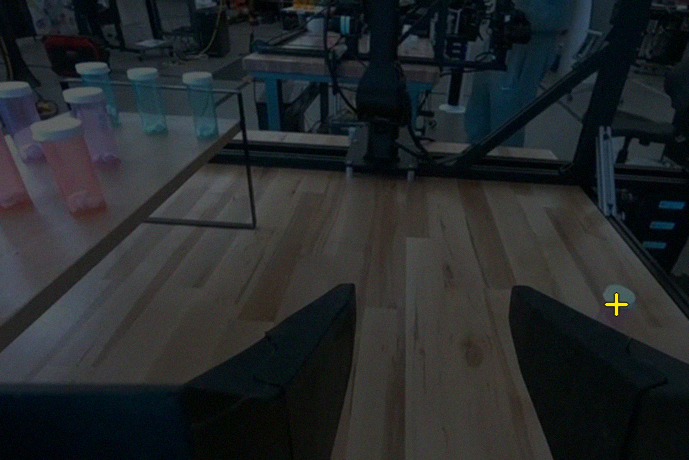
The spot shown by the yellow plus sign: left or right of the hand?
Right.

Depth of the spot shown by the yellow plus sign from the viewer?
Around 386 mm.

